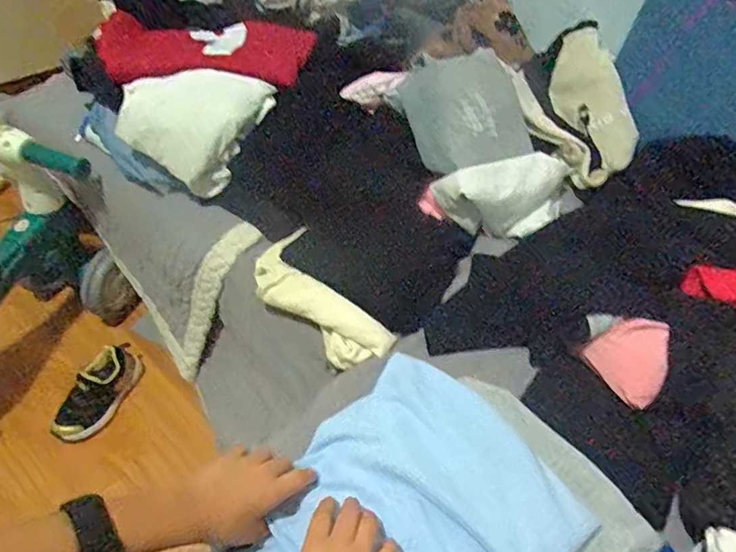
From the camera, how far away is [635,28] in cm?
74.3

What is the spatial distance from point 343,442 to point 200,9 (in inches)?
33.38

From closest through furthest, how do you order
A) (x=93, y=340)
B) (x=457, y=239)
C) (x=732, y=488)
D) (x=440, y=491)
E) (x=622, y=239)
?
(x=440, y=491), (x=732, y=488), (x=622, y=239), (x=457, y=239), (x=93, y=340)

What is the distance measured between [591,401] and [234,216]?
55.7 cm

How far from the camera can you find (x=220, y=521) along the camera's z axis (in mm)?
394

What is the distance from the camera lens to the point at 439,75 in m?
0.710

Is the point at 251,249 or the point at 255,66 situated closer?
the point at 251,249

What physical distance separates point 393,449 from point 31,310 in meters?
0.999

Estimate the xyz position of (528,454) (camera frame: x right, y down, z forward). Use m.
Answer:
(0.159, 0.176, 0.510)

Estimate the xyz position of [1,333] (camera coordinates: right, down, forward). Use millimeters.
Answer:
(-798, 126, 1116)

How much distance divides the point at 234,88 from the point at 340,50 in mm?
335

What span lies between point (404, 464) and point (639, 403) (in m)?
0.266

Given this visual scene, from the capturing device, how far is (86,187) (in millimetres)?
936

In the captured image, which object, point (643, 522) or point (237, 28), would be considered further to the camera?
point (237, 28)

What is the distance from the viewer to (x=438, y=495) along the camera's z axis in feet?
1.517

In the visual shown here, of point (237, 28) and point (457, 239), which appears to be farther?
point (237, 28)

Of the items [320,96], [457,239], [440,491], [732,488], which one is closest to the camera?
[440,491]

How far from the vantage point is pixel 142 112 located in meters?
0.743

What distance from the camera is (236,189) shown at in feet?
2.583

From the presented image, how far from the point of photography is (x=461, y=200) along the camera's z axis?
68.0 cm

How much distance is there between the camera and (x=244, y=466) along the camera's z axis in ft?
1.454

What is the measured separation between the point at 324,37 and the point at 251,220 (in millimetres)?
441

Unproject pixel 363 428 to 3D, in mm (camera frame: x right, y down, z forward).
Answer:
(-5, 155, 522)
